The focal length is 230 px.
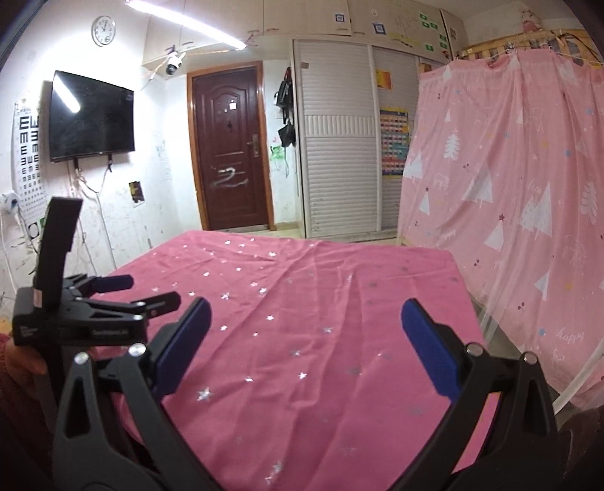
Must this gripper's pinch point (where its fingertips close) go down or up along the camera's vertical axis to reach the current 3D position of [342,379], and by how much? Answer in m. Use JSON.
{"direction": "down", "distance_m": 0.076}

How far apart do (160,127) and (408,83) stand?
2.658 m

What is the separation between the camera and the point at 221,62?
1895mm

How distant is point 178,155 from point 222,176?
2.015 feet

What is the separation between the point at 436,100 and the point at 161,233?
2678mm

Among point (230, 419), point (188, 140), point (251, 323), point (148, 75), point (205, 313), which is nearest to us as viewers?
point (205, 313)

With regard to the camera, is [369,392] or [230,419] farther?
[369,392]

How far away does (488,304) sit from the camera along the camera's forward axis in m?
0.807

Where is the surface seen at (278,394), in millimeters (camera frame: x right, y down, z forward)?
(-21, 119, 147)

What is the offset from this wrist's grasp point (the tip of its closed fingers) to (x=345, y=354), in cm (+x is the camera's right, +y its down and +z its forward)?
(3.4, 6.5, 5.6)

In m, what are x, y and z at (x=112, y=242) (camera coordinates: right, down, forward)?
(-1.408, 0.033, 1.250)

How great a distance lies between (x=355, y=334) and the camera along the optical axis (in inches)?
8.18

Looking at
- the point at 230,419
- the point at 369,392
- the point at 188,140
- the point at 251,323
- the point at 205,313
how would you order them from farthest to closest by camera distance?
1. the point at 188,140
2. the point at 251,323
3. the point at 369,392
4. the point at 230,419
5. the point at 205,313

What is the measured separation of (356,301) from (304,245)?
0.179m

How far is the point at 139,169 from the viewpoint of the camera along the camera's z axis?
1627 millimetres

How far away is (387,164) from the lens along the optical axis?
2.097 m

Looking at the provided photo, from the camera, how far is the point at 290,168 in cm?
247.5

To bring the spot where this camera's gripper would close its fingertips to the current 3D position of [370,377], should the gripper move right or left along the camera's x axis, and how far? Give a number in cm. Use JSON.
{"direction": "right", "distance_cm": 5.0}

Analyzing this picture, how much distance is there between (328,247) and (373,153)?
74.53 inches

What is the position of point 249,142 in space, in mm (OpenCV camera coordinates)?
(-650, -1088, 2439)

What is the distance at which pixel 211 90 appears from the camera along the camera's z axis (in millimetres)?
2127

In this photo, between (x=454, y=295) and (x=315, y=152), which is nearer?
(x=454, y=295)

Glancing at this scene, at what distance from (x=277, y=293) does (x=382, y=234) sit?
2.181 m

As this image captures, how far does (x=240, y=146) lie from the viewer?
244.5cm

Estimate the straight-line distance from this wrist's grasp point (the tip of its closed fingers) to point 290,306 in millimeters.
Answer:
134

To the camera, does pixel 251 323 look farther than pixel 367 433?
Yes

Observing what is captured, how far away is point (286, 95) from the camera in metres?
1.755
